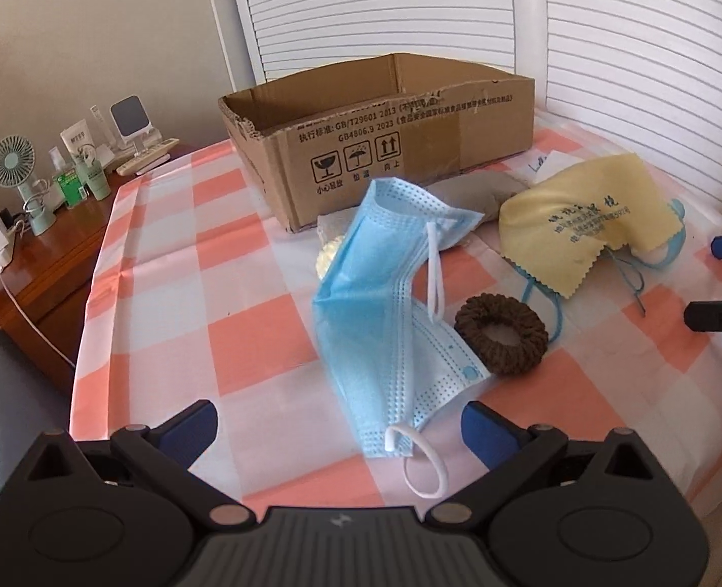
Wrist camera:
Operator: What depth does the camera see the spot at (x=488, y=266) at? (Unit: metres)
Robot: Around 0.220 m.
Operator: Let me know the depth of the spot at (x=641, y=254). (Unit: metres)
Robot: Around 0.204 m.
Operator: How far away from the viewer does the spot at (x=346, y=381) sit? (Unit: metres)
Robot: Around 0.157 m.
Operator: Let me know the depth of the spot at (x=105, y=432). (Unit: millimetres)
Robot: Around 158 mm.
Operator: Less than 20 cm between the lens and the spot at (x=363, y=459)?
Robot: Yep.
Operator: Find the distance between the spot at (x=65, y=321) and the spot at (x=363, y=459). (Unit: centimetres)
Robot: Around 56.3 cm.
